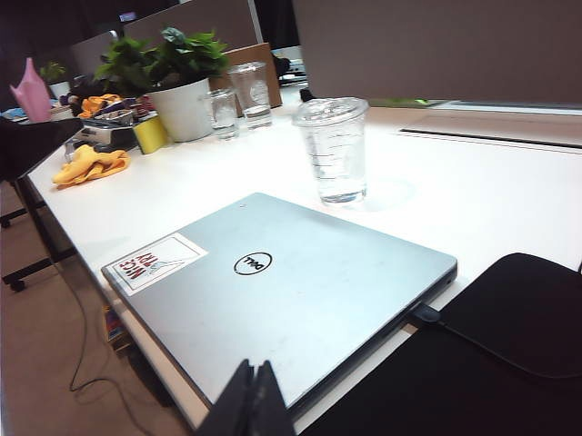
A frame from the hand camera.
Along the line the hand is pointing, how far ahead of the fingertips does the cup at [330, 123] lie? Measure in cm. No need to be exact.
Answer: Approx. 40 centimeters
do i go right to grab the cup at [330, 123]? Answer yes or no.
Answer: Yes
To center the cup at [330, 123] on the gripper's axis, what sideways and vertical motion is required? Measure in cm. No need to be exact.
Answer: Right by 4 centimeters, down by 7 centimeters
